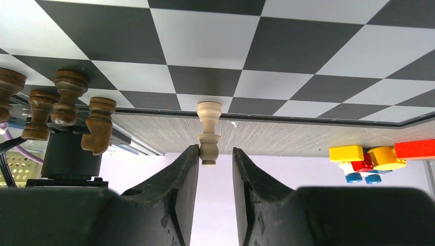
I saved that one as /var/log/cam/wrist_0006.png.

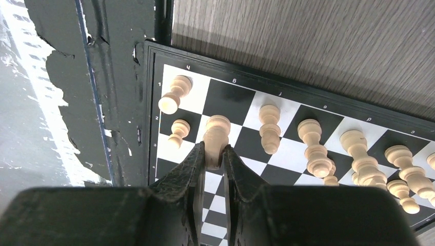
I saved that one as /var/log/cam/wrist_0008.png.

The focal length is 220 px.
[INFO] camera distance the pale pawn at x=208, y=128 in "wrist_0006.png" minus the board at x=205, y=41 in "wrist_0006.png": 6.2 centimeters
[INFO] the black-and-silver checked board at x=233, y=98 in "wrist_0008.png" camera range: 17.3 centimeters
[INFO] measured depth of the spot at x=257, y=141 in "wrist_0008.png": 19.6 centimeters
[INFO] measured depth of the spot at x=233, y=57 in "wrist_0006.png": 9.6 centimeters
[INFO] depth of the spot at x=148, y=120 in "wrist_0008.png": 19.9 centimeters
